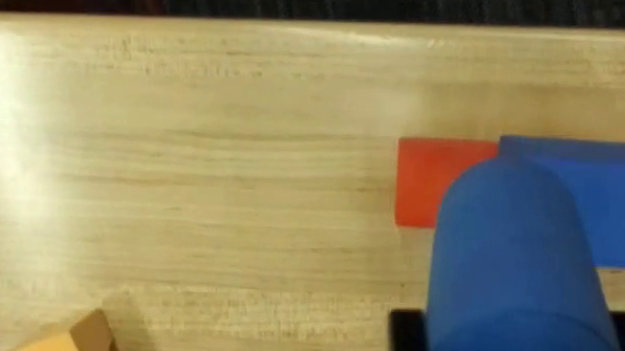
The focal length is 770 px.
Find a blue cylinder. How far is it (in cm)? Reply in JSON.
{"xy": [525, 350], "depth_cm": 14.2}
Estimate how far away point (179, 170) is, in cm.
38.0
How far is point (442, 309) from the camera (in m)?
0.153
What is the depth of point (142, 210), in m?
0.387
